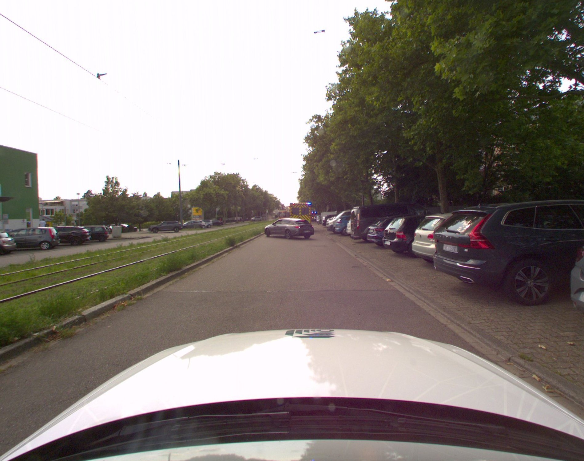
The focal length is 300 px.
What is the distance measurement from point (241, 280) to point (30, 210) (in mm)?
37955

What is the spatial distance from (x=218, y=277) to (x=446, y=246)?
5.41m

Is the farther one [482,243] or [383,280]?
[383,280]

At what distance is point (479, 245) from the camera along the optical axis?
15.6 feet

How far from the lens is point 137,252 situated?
1325 centimetres

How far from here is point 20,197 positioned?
32.4 m

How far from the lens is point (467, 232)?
4905 mm

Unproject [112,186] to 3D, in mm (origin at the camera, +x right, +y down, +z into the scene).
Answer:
(-25667, -6300, 43958)

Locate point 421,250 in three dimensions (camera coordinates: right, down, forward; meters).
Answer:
(3.56, 0.55, 8.01)

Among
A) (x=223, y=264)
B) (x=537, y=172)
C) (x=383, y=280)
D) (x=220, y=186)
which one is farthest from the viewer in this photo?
(x=220, y=186)

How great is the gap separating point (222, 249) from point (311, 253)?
3993 millimetres

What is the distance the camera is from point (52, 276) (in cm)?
890

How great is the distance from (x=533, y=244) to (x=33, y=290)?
33.3 feet

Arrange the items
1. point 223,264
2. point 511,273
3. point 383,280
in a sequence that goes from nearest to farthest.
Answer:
point 511,273 → point 383,280 → point 223,264

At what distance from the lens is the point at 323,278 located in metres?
7.39

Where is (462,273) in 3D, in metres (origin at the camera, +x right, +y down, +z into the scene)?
(2.96, 0.73, 5.04)

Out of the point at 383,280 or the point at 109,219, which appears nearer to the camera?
the point at 383,280

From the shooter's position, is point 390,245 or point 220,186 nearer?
point 390,245

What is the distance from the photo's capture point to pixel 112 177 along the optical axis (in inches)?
1736

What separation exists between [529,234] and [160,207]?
57872mm

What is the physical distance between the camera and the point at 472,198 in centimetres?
2513

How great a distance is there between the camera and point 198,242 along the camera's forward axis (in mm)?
18825

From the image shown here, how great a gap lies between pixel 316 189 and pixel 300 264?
48.8 meters
